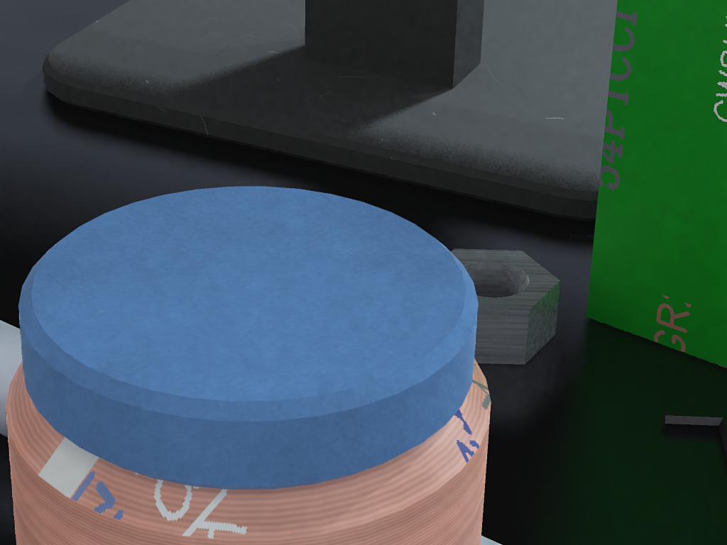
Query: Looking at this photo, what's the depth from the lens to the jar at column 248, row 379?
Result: About 26.5 centimeters
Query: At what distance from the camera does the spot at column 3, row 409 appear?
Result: About 44.4 centimeters
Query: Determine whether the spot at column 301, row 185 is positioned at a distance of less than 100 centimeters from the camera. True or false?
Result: True
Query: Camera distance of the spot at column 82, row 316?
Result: About 27.9 centimeters
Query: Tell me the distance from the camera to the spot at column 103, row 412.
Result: About 26.5 centimeters
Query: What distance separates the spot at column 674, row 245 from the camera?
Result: About 49.1 centimeters
